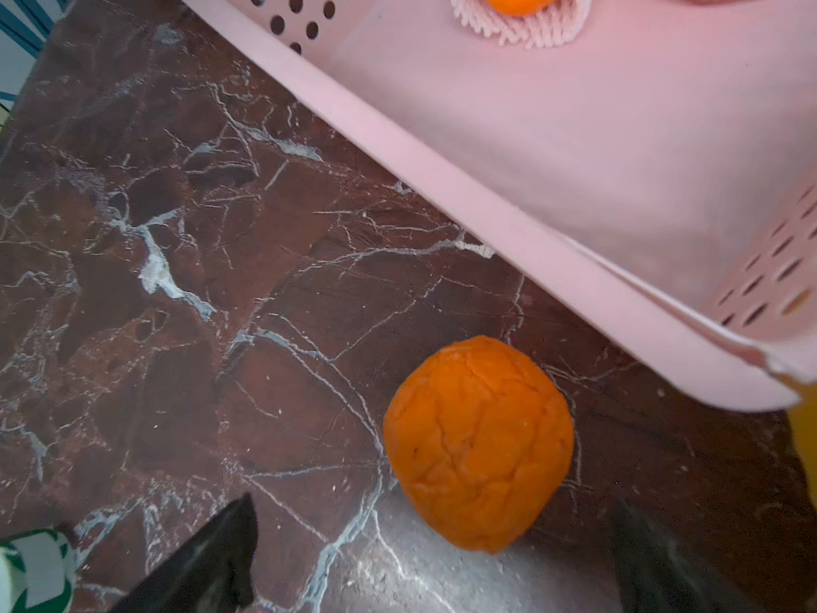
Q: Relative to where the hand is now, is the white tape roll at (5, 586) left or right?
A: Left.
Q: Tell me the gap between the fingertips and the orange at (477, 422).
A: 2.7 cm.
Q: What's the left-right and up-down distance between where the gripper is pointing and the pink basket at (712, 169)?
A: Right 12.1 cm; up 6.5 cm.
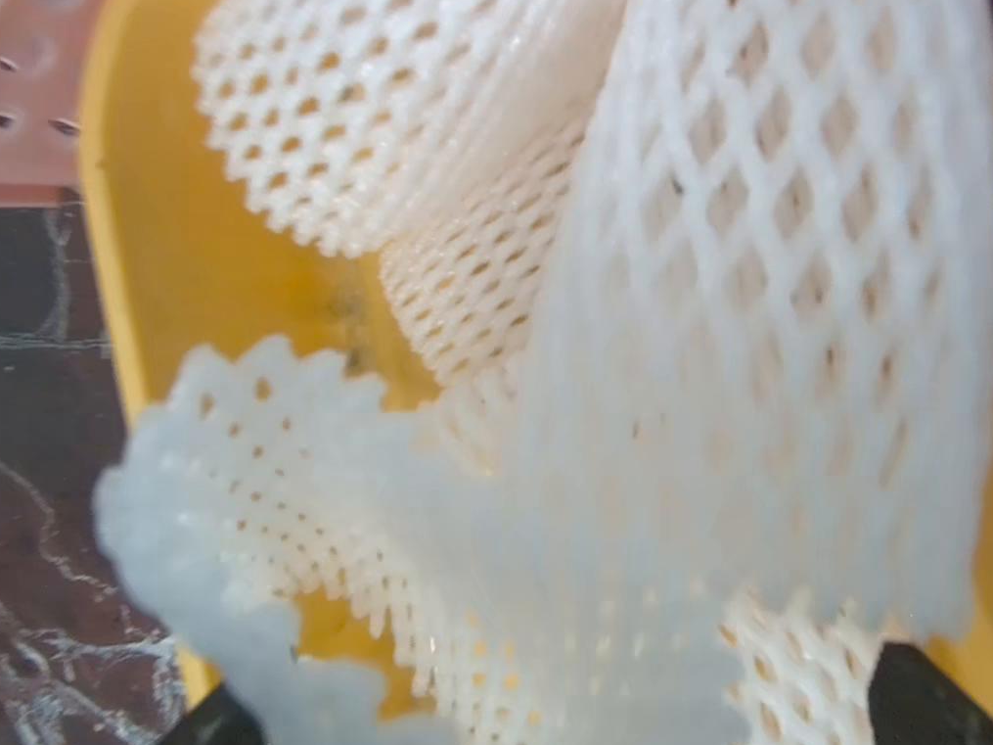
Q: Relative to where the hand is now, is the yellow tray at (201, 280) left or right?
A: Left.
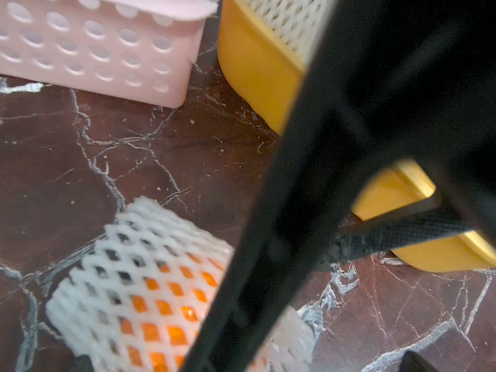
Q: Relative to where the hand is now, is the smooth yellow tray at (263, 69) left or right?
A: Right.
